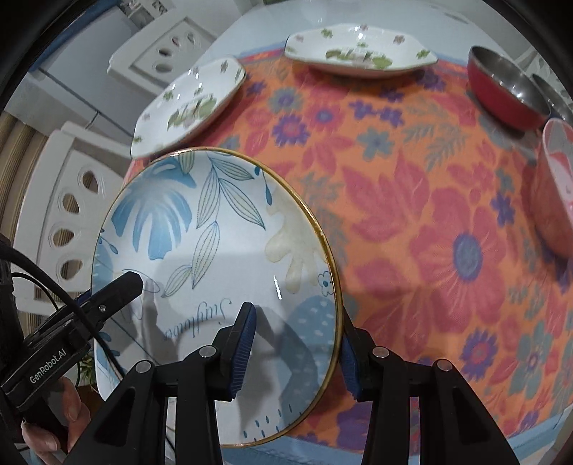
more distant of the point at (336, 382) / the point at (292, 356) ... The point at (336, 382).
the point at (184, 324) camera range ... 131 mm.
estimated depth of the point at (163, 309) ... 136 mm.
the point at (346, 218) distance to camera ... 158 mm.
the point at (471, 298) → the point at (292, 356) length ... 136 mm.
